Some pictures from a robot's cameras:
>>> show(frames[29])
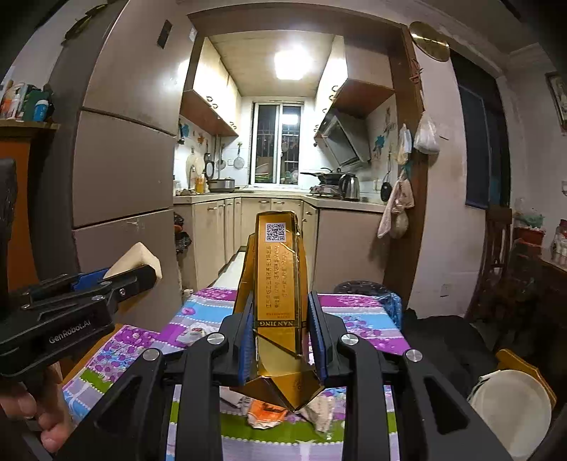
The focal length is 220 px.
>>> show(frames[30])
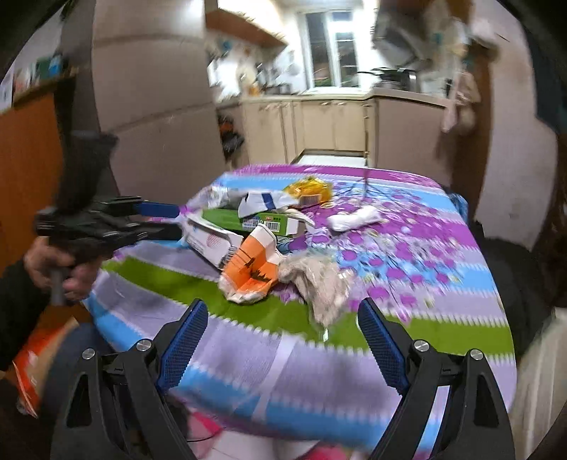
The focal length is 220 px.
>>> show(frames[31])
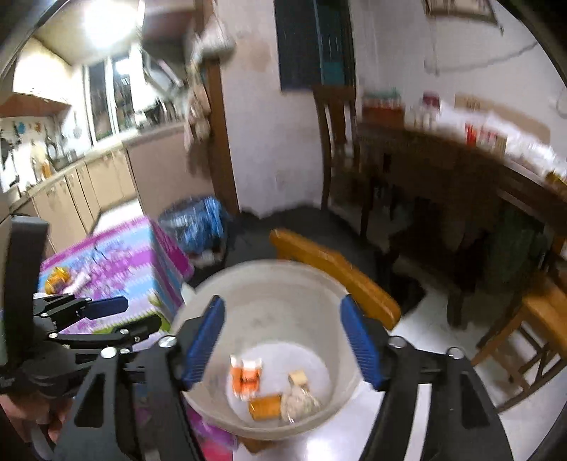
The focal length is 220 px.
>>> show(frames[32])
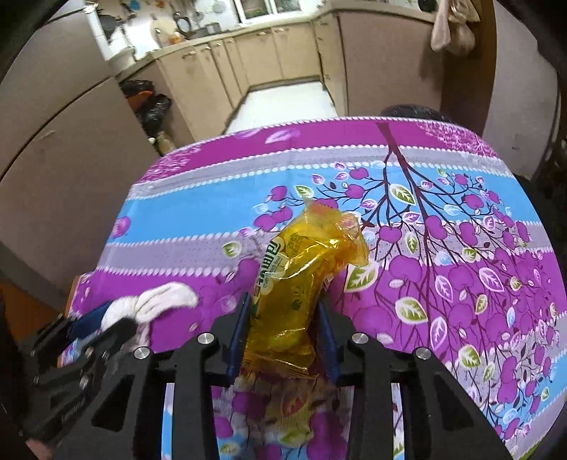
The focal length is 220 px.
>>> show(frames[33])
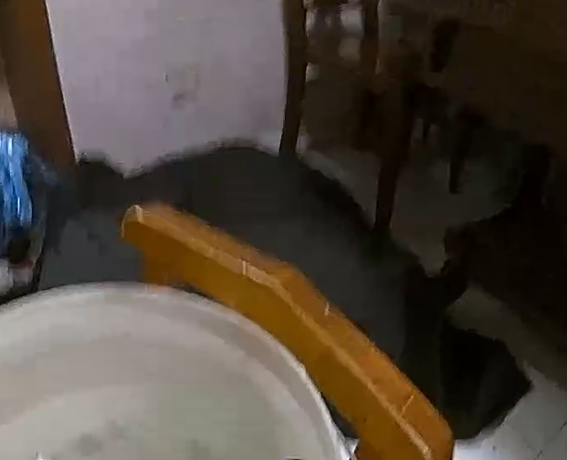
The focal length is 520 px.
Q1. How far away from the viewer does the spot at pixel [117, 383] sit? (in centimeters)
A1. 31.2 cm

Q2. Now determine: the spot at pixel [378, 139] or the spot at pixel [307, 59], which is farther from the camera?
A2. The spot at pixel [378, 139]

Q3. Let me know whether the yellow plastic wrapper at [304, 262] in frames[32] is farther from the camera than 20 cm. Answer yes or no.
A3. No

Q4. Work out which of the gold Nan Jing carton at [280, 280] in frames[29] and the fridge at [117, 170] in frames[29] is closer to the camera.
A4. The gold Nan Jing carton

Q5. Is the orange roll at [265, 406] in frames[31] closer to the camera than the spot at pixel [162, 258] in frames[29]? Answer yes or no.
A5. Yes

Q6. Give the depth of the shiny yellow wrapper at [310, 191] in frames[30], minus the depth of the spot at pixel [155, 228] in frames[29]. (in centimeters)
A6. -43.2 cm

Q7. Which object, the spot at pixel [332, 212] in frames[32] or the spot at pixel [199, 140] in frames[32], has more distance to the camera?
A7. The spot at pixel [199, 140] in frames[32]

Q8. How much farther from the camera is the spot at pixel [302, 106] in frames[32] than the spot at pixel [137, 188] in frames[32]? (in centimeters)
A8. 117.4 cm

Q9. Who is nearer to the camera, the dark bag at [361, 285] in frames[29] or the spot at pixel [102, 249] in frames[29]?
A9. The spot at pixel [102, 249] in frames[29]

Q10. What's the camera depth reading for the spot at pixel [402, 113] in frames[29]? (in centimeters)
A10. 105.4 cm

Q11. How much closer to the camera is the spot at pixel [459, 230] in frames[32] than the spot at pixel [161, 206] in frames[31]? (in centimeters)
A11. 110.4 cm

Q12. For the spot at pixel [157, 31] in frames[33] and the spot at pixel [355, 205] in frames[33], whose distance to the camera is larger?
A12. The spot at pixel [355, 205] in frames[33]

